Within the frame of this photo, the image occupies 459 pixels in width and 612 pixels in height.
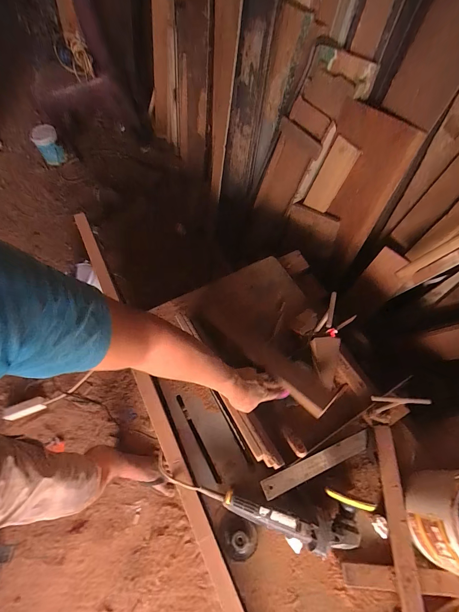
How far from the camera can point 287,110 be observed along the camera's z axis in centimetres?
113.4

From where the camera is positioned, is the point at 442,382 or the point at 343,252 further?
the point at 343,252

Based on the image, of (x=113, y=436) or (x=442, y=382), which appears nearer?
(x=442, y=382)

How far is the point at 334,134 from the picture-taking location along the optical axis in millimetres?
963

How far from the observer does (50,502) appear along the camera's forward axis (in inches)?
22.55

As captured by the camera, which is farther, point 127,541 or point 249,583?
point 127,541

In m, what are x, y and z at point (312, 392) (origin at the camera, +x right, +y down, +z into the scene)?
(0.197, 0.205, 0.689)

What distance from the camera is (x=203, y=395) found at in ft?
2.515

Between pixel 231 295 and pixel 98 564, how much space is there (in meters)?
1.079

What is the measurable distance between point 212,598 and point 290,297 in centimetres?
104.7

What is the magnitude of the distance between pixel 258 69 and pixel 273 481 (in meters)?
1.337

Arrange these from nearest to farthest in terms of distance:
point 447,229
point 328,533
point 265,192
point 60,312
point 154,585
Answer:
point 60,312
point 328,533
point 447,229
point 154,585
point 265,192

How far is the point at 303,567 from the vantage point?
1.933ft

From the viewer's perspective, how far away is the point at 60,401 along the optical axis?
4.304 ft

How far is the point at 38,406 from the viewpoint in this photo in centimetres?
128.9

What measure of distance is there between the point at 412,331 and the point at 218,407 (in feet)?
2.731

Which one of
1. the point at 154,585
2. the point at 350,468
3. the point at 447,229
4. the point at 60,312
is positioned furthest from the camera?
the point at 154,585

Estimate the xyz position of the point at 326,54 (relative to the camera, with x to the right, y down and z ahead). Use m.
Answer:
(0.353, -0.913, 1.053)

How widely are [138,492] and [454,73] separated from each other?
1.641 meters

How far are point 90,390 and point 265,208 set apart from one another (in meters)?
1.193

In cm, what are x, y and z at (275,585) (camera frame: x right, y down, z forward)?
(9.3, 56.0, 58.1)

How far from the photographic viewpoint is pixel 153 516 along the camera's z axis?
108.8 cm

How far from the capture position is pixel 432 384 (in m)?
1.028
